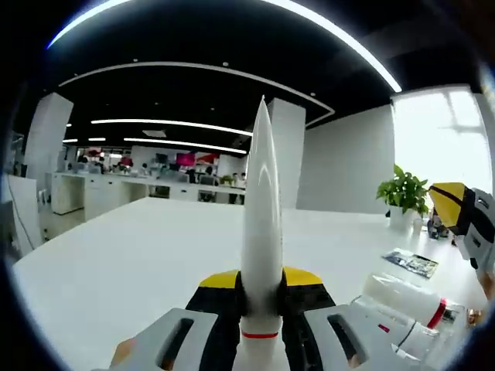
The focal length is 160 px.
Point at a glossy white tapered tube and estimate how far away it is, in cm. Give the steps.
Position in the image: (261, 249)
Edges: (244, 217), (279, 218)
Size in the image = sqrt((279 - 244)^2 + (218 - 217)^2) = 35 px
Actual size: about 1.9 cm
Distance from the camera = focal length * actual size / size in the image = 160 * 1.9 / 35 = 8.7 cm
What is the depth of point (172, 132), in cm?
452.9
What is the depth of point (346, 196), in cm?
273.2
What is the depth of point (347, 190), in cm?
270.0
